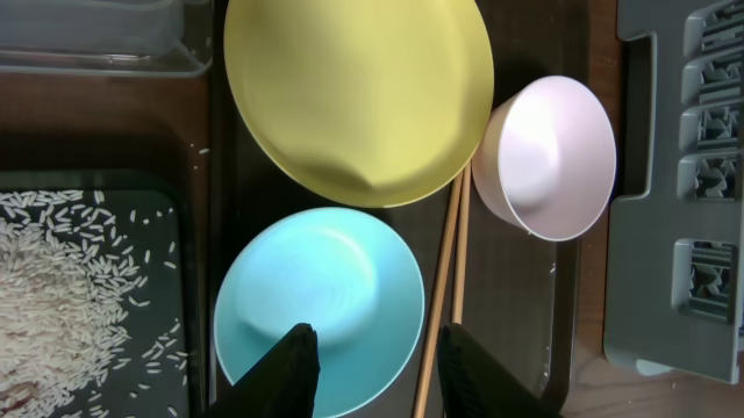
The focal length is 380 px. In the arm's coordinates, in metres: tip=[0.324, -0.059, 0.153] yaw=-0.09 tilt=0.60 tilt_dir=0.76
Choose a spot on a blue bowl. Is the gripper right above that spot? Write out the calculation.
Blue bowl: pixel (323, 273)
Spot straight below the gripper: (272, 258)
Error right in the picture ≈ 0.034 m
Error up in the picture ≈ -0.012 m
Picture right, in the arm's axes = (cos(yaw), sin(yaw)) = (cos(-0.09), sin(-0.09)) = (0.996, -0.090)
Picture up, in the arm's axes = (-sin(yaw), cos(yaw)) = (0.090, 0.996)
Move = error right × picture right + error up × picture up = 0.034 × (0.996, -0.090) + (-0.012) × (0.090, 0.996) = (0.033, -0.015) m
Goal = tip + move = (0.324, -0.059) + (0.033, -0.015) = (0.357, -0.074) m
Distance to move = √(0.033² + (-0.015)²) = 0.036 m
Lined up (within 0.02 m)? 0.036 ≥ 0.02, so no
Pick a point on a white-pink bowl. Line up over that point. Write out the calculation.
White-pink bowl: pixel (546, 158)
Spot straight below the gripper: (272, 258)
Error right in the picture ≈ 0.227 m
Error up in the picture ≈ 0.074 m
Picture right, in the arm's axes = (cos(yaw), sin(yaw)) = (cos(-0.09), sin(-0.09)) = (0.996, -0.090)
Picture up, in the arm's axes = (-sin(yaw), cos(yaw)) = (0.090, 0.996)
Move = error right × picture right + error up × picture up = 0.227 × (0.996, -0.090) + 0.074 × (0.090, 0.996) = (0.233, 0.053) m
Goal = tip + move = (0.324, -0.059) + (0.233, 0.053) = (0.557, -0.006) m
Distance to move = √(0.233² + 0.053²) = 0.239 m
Lined up before the move (within 0.02 m)? 0.239 ≥ 0.02, so no
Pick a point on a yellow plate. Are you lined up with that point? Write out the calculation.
Yellow plate: pixel (360, 74)
Spot straight below the gripper: (272, 258)
Error right in the picture ≈ 0.058 m
Error up in the picture ≈ 0.122 m
Picture right, in the arm's axes = (cos(yaw), sin(yaw)) = (cos(-0.09), sin(-0.09)) = (0.996, -0.090)
Picture up, in the arm's axes = (-sin(yaw), cos(yaw)) = (0.090, 0.996)
Move = error right × picture right + error up × picture up = 0.058 × (0.996, -0.090) + 0.122 × (0.090, 0.996) = (0.069, 0.116) m
Goal = tip + move = (0.324, -0.059) + (0.069, 0.116) = (0.393, 0.057) m
Distance to move = √(0.069² + 0.116²) = 0.135 m
Lined up (within 0.02 m)? 0.135 ≥ 0.02, so no
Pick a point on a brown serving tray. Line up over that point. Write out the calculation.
Brown serving tray: pixel (520, 296)
Spot straight below the gripper: (272, 258)
Error right in the picture ≈ 0.210 m
Error up in the picture ≈ -0.045 m
Picture right, in the arm's axes = (cos(yaw), sin(yaw)) = (cos(-0.09), sin(-0.09)) = (0.996, -0.090)
Picture up, in the arm's axes = (-sin(yaw), cos(yaw)) = (0.090, 0.996)
Move = error right × picture right + error up × picture up = 0.210 × (0.996, -0.090) + (-0.045) × (0.090, 0.996) = (0.205, -0.064) m
Goal = tip + move = (0.324, -0.059) + (0.205, -0.064) = (0.529, -0.123) m
Distance to move = √(0.205² + (-0.064)²) = 0.215 m
Lined up before the move (within 0.02 m)? 0.215 ≥ 0.02, so no
